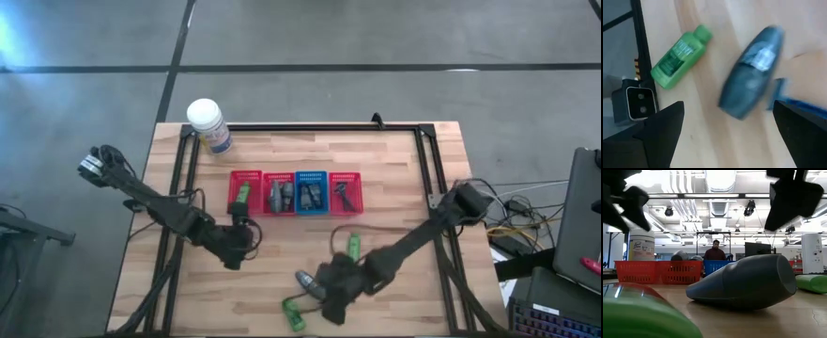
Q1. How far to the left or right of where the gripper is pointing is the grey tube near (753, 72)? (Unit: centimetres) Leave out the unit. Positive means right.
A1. 2.6

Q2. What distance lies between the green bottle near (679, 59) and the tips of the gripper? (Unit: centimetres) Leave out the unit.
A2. 11.4

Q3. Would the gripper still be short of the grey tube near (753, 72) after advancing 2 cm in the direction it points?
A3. Yes.

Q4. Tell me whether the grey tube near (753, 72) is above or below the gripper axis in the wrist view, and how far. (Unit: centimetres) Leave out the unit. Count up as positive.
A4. 1.2

